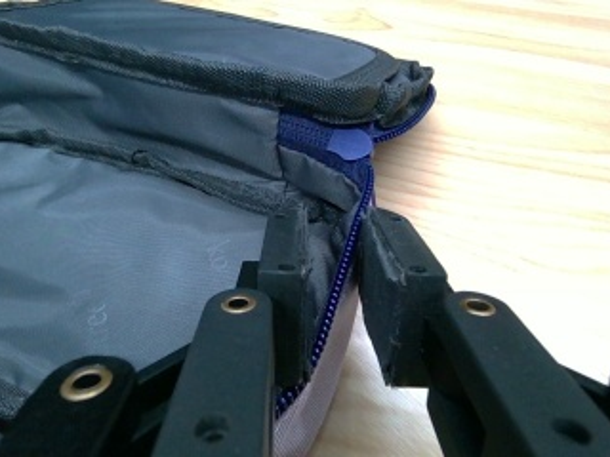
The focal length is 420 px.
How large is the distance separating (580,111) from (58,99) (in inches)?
8.97

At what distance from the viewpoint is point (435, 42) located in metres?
0.22

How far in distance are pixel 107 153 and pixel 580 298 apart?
0.596 ft

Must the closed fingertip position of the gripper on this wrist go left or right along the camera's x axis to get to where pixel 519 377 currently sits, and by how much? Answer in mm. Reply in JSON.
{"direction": "right", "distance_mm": 21}

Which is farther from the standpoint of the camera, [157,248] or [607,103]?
[607,103]

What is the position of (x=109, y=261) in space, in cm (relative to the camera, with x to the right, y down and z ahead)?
(-6.0, 1.0, 12.6)

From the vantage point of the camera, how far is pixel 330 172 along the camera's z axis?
12.9cm

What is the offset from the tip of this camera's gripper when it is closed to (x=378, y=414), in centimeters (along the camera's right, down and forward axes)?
(1.3, 4.6, 0.4)

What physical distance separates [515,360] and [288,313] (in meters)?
0.04

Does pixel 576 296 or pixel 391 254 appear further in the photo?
pixel 576 296

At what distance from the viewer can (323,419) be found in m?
0.11

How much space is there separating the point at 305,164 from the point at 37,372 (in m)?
0.09

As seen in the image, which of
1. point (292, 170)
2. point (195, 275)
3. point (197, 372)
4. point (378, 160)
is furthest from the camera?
point (378, 160)

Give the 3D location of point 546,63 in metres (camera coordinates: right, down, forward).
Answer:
(0.121, -0.083, 0.208)

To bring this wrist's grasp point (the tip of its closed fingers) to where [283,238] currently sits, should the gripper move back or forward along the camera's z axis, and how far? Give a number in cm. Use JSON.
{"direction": "back", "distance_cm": 2.7}

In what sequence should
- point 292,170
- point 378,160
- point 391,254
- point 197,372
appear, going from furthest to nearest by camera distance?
point 378,160
point 292,170
point 391,254
point 197,372

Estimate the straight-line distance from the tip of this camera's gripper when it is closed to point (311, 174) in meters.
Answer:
0.04

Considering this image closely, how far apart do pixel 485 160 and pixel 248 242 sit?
0.344 feet

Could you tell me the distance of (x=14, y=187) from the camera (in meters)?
0.16

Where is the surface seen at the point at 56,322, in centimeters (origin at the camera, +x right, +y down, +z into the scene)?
(-6.6, 2.5, 10.9)

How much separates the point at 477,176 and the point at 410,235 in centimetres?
9.5

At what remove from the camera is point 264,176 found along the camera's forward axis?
15.3 cm

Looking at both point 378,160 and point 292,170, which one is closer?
point 292,170

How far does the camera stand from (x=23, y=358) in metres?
0.10

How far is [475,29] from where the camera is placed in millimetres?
229

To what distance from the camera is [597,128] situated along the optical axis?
179mm

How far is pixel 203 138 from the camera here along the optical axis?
155mm
